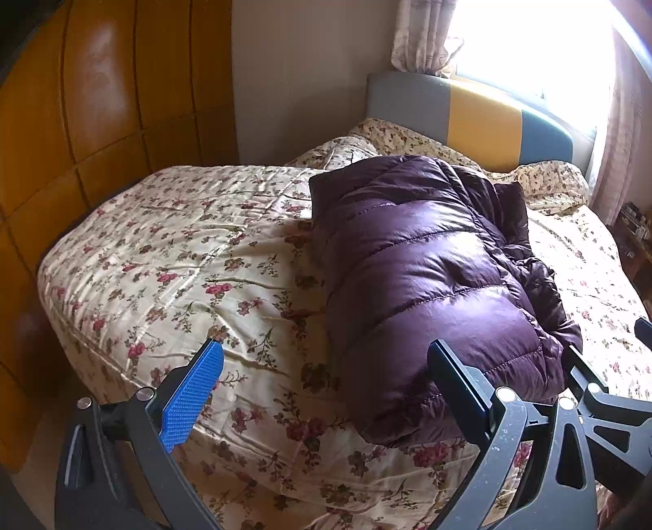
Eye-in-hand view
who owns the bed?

can't tell from a photo

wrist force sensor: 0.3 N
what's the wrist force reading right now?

The wrist force sensor reads 0.3 N.

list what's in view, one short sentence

There's a bed with floral bedding, a purple puffer jacket, a padded headboard, a window with curtains, wood paneling and black gripper parts.

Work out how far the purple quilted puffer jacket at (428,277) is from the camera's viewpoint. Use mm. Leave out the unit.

152

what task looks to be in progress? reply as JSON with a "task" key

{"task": "folding or picking up a jacket on a bed"}

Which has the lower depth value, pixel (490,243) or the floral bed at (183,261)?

pixel (490,243)

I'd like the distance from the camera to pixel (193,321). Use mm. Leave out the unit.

235

